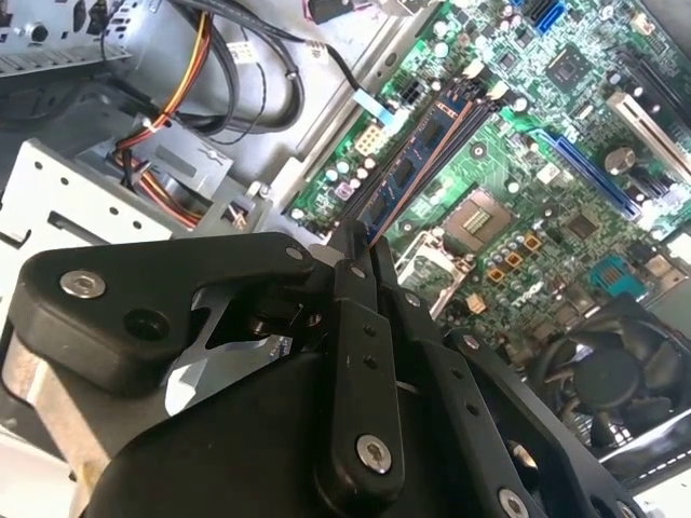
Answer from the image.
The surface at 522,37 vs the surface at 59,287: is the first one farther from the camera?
Yes
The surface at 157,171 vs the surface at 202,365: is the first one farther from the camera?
Yes
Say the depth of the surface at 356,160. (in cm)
About 30.2 cm
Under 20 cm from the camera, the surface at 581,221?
No
